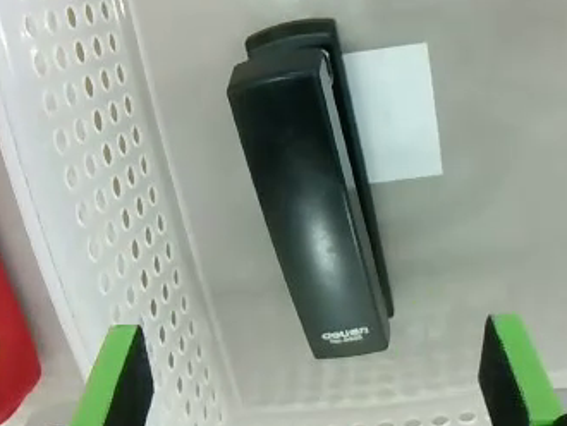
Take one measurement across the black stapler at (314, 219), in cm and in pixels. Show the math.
True span ~ 12.0 cm
Edge pixels: (274, 27), (344, 356)
Span in pixels = sqrt((344 - 274)**2 + (356 - 27)**2) = 336 px
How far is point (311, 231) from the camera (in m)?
0.19
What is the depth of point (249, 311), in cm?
25.9
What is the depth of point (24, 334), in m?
0.27
